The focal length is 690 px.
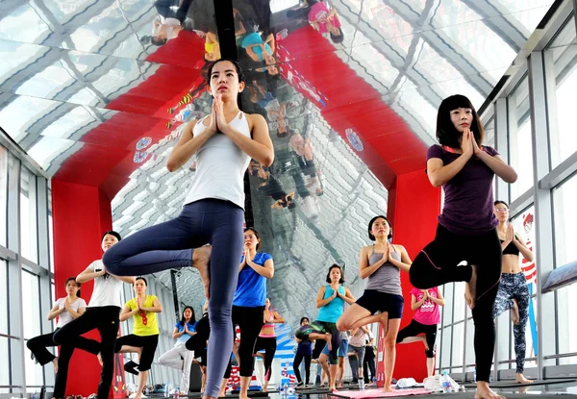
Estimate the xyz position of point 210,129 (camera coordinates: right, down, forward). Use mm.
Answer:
(-392, -351, 3443)

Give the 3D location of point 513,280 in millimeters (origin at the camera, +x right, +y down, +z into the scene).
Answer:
(2517, 905, 7719)

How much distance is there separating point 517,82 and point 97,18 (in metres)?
6.71

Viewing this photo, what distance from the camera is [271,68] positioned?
10852 millimetres

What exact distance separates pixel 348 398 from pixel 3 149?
970 cm

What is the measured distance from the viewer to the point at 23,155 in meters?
13.8

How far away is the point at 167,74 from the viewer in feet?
34.6

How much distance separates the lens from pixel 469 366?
13.1m

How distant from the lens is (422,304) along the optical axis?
32.1 ft

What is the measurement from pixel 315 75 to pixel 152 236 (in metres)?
8.21

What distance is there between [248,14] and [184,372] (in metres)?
6.53

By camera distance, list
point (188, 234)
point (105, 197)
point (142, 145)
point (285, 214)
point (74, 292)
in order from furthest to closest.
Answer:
point (285, 214), point (105, 197), point (142, 145), point (74, 292), point (188, 234)

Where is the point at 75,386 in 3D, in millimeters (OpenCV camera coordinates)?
(-4311, 3795, 13938)

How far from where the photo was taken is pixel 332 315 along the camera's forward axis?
30.9ft

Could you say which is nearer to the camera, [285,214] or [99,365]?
[99,365]

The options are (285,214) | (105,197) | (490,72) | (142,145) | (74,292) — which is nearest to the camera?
(74,292)

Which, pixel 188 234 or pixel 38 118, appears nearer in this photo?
pixel 188 234

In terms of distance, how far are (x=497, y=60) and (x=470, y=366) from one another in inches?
231

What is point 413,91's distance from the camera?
1170cm

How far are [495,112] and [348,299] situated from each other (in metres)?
4.79

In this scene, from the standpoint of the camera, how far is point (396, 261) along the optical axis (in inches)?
258

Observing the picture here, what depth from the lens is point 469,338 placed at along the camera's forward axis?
13.1m
